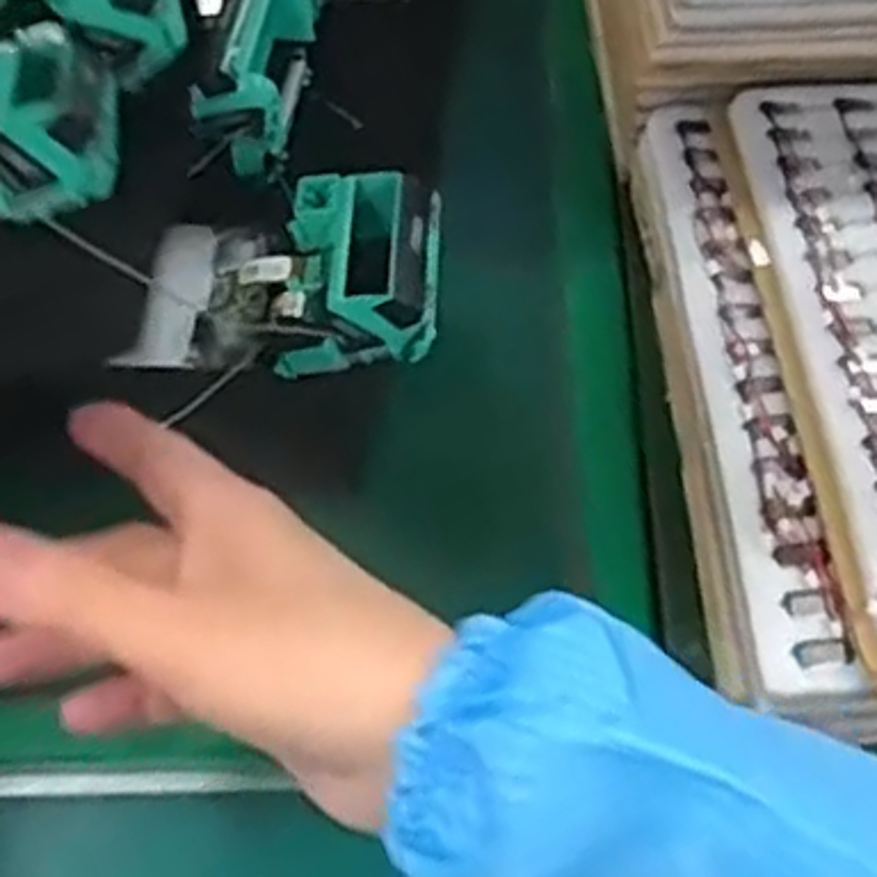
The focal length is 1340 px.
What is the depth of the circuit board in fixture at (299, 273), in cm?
51.3
